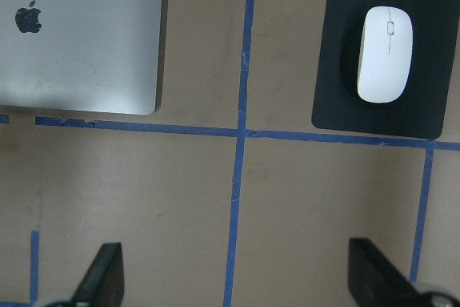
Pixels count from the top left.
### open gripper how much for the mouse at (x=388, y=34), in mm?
Close to 60 millimeters.

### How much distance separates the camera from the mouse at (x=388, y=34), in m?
Somewhere near 0.423 meters.

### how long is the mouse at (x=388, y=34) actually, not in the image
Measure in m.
Looks like 0.112 meters.

